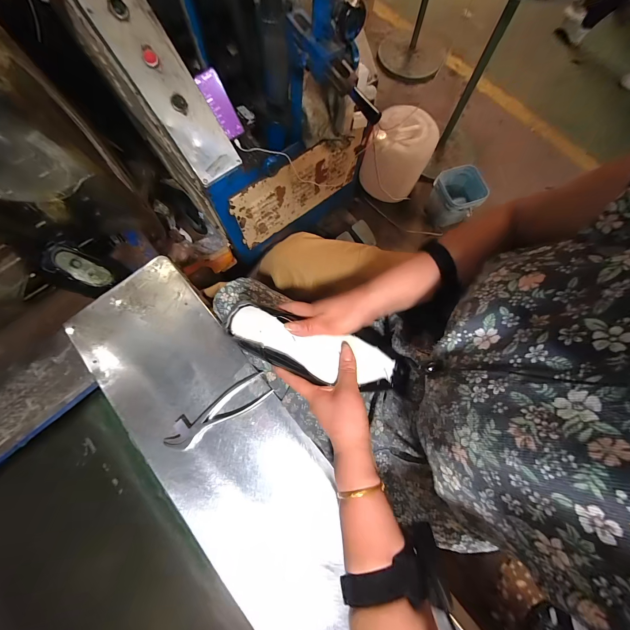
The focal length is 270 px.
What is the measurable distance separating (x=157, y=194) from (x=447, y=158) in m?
1.521

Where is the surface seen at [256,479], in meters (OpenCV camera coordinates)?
(-0.095, 0.266, 0.441)

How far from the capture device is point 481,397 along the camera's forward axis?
0.207 meters

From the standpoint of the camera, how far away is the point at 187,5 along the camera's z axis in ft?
1.904

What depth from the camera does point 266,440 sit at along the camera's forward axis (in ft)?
1.494

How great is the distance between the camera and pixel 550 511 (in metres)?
0.156

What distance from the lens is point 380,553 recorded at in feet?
0.827

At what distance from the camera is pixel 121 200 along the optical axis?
0.689m

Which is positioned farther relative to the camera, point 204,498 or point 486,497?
point 204,498

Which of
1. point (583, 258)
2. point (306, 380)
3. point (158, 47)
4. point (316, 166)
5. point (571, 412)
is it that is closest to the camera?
point (571, 412)

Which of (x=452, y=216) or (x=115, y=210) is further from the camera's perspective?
(x=452, y=216)

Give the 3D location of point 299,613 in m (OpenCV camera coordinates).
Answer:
(-0.023, 0.434, 0.395)

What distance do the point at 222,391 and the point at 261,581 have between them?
0.928 feet

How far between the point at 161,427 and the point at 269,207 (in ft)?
2.536

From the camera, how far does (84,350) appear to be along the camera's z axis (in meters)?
0.486

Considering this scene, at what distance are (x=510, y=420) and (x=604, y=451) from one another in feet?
0.153

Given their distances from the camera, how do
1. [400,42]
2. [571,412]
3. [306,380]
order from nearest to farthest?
1. [571,412]
2. [306,380]
3. [400,42]

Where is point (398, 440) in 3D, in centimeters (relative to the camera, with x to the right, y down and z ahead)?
(11.0, 16.5, 35.8)

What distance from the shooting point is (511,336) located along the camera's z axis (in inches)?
8.50

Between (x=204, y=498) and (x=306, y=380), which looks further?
(x=204, y=498)

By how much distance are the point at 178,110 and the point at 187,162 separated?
11.3 cm

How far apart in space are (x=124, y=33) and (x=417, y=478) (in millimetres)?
1008

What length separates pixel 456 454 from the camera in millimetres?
220
